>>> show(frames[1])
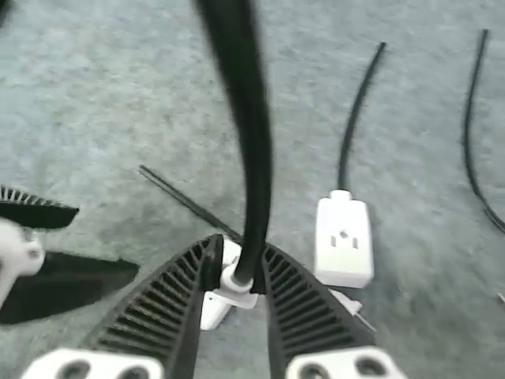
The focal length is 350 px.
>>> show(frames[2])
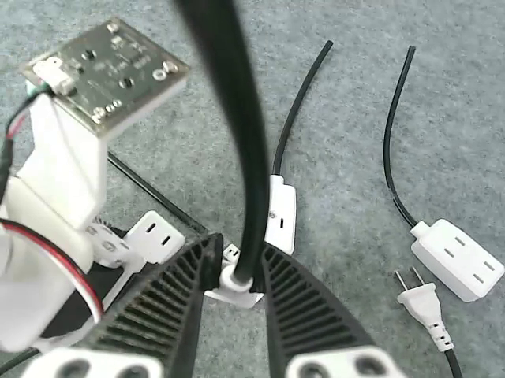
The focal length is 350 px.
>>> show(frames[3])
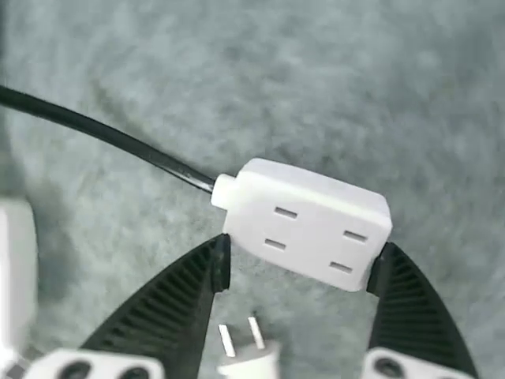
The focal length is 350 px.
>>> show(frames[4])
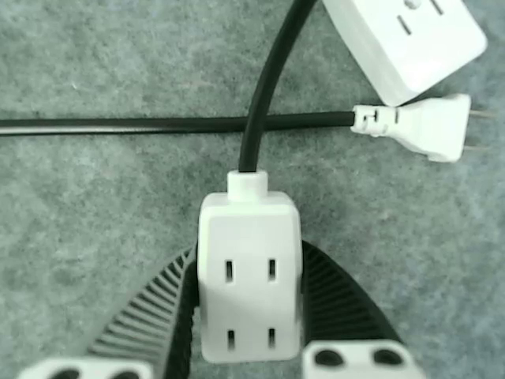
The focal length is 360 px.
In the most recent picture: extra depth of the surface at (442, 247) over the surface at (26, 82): 2.6 cm
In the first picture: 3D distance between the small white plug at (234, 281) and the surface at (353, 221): 11.0 cm
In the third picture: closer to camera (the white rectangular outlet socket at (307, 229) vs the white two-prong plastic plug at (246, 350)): The white rectangular outlet socket
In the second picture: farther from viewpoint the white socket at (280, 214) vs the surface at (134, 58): The white socket at (280, 214)
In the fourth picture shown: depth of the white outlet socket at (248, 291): 10.3 cm
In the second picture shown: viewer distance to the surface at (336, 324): 8.7 cm
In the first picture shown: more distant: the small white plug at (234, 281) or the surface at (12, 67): The surface at (12, 67)
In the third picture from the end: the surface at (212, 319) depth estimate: 22.5 cm
